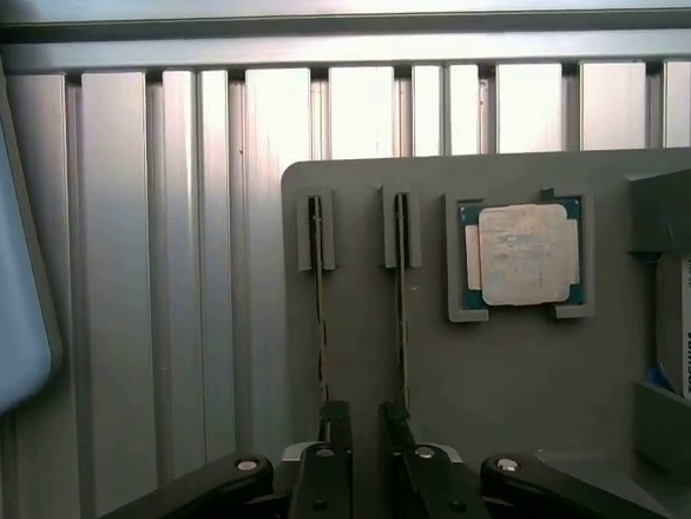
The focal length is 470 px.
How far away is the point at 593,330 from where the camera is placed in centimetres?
21.7

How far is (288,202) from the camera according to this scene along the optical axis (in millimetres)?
216

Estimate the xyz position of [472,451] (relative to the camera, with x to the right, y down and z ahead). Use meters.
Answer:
(0.059, 0.090, 0.218)

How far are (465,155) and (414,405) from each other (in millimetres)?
118

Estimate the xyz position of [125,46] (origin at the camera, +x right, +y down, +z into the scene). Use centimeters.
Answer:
(-10.7, -10.4, 22.1)

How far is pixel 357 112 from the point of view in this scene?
0.730 feet

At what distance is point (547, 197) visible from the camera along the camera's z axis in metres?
0.209

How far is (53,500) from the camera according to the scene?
0.744 feet

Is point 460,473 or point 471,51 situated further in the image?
point 471,51

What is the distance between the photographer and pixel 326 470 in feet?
0.320

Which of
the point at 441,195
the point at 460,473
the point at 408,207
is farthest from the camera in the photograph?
the point at 441,195

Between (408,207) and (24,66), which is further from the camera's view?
(24,66)

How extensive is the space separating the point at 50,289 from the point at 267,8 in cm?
16.6

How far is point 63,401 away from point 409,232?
188 millimetres

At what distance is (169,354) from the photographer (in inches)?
8.89

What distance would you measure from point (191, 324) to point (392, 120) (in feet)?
0.455

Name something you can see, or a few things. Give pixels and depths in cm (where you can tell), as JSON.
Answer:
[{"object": "identical stick", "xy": [317, 301], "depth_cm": 20.5}, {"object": "ram", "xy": [403, 290]}, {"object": "drive", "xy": [690, 330], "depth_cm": 18.9}, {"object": "square silver processor chip", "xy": [522, 254], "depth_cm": 20.2}, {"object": "flat grey plastic holder tray", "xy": [524, 385], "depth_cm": 21.8}]

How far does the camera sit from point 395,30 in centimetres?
22.3
